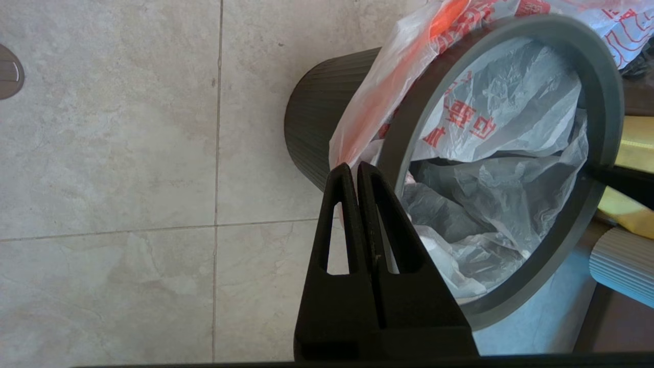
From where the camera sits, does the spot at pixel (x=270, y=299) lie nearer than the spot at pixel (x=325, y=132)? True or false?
False.
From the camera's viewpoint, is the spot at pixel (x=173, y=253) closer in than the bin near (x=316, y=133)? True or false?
False.
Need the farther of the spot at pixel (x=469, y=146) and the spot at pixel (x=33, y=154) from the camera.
The spot at pixel (x=33, y=154) is the more distant one.
